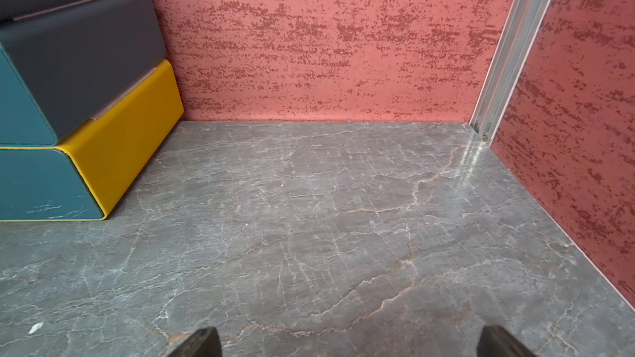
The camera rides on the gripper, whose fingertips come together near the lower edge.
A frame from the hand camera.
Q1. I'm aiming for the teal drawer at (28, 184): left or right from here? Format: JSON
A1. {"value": "left"}

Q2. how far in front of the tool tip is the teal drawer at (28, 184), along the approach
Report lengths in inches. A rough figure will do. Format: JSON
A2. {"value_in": 5}

